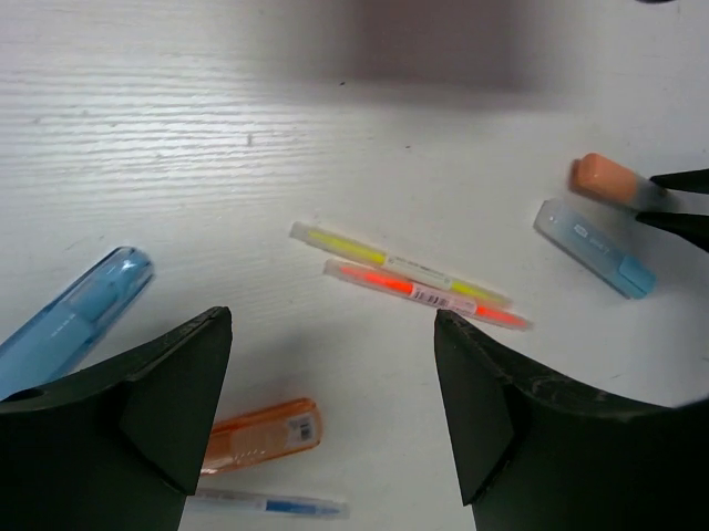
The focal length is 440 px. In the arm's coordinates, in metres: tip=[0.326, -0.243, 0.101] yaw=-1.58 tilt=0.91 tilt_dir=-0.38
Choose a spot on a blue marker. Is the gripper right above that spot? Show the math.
Blue marker: pixel (55, 340)
Going straight down, the gripper lands at: (268, 292)
Error right in the image ≈ -0.094 m
Error up in the image ≈ -0.015 m
Image right, in the arm's axes = (cos(yaw), sin(yaw)) = (cos(-1.58), sin(-1.58)) = (-0.009, -1.000)
Image up, in the arm's axes = (-sin(yaw), cos(yaw)) = (1.000, -0.009)
Move = error right × image right + error up × image up = -0.094 × (-0.009, -1.000) + (-0.015) × (1.000, -0.009) = (-0.014, 0.094) m
New position = tip + move = (0.326, -0.243) + (-0.014, 0.094) = (0.312, -0.149) m
Distance to move = √((-0.014)² + 0.094²) = 0.095 m
Lined up (within 0.02 m)? 0.095 ≥ 0.02, so no
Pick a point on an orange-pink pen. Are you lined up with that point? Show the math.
Orange-pink pen: pixel (374, 279)
Going straight down, the gripper lands at: (268, 292)
Error right in the image ≈ 0.061 m
Error up in the image ≈ 0.006 m
Image right, in the arm's axes = (cos(yaw), sin(yaw)) = (cos(-1.58), sin(-1.58)) = (-0.009, -1.000)
Image up, in the arm's axes = (-sin(yaw), cos(yaw)) = (1.000, -0.009)
Move = error right × image right + error up × image up = 0.061 × (-0.009, -1.000) + 0.006 × (1.000, -0.009) = (0.005, -0.061) m
New position = tip + move = (0.326, -0.243) + (0.005, -0.061) = (0.331, -0.304) m
Distance to move = √(0.005² + (-0.061)²) = 0.061 m
Lined up (within 0.02 m)? 0.061 ≥ 0.02, so no
